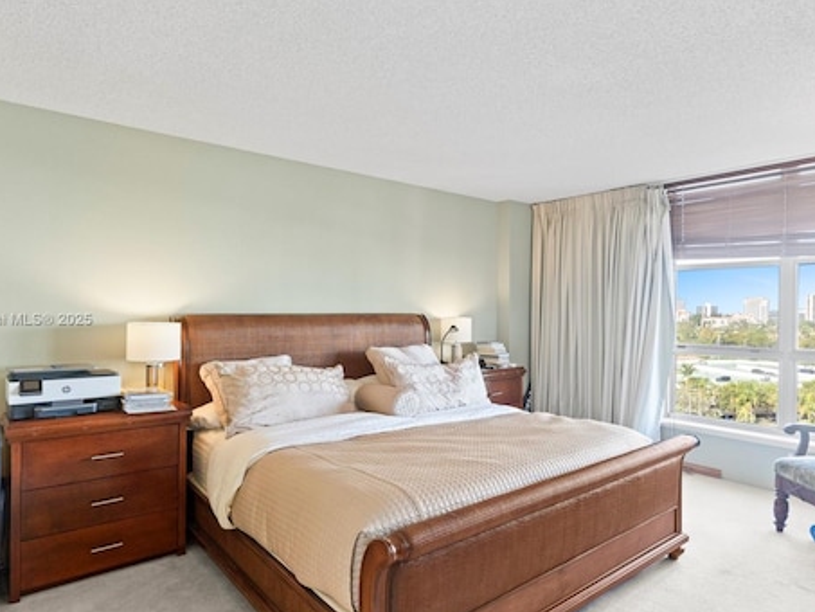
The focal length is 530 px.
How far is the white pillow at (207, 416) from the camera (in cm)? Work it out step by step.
Endpoints: (190, 417), (224, 417)
Physical size ≈ 19.5 cm
Size in the image = 224 − 190 = 34 px
Depth = focal length × physical size ÷ size in the image = 530 × 19.5 ÷ 34 = 304.0 cm
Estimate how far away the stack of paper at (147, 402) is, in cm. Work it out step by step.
Endpoints: (120, 403), (173, 399)
Physical size ≈ 27.5 cm
Size in the image = √((173 − 120)² + (403 − 399)²) = 53 px
Depth = focal length × physical size ÷ size in the image = 530 × 27.5 ÷ 53 = 275.0 cm
